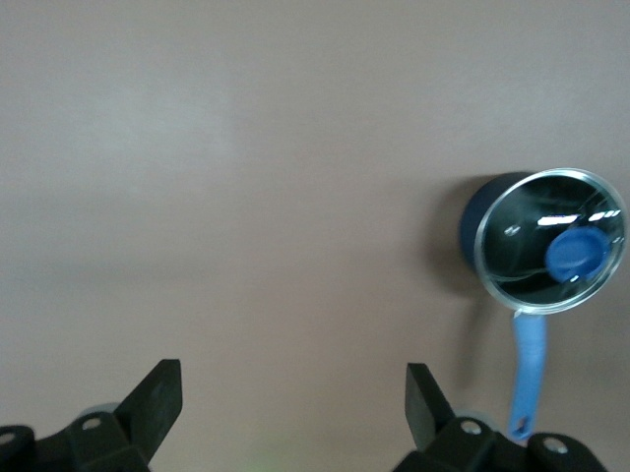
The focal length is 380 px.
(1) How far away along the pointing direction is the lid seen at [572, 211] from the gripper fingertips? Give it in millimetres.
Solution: 271 mm
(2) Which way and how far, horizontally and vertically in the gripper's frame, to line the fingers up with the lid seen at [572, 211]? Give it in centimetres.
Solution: right by 29.7 cm; up by 7.1 cm
